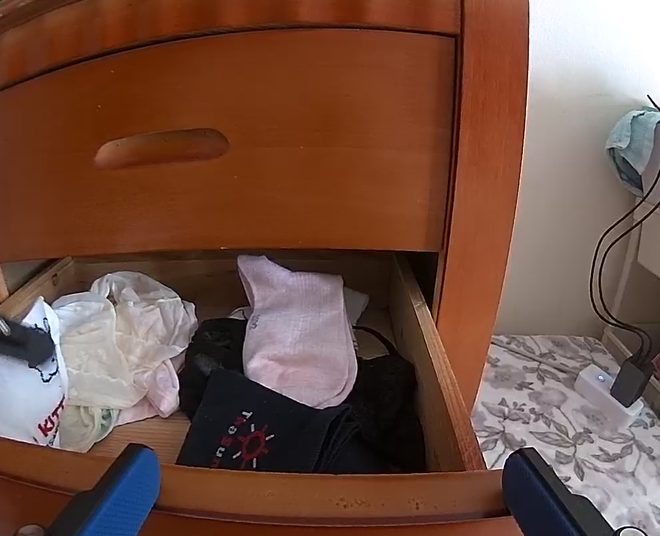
- which farther the spot at pixel [435, 84] or the spot at pixel [5, 265]: the spot at pixel [5, 265]
- the spot at pixel [140, 79] range from camera: 23.5 cm
- greater camera distance (the spot at pixel [377, 65], the spot at pixel [309, 522]): the spot at pixel [377, 65]
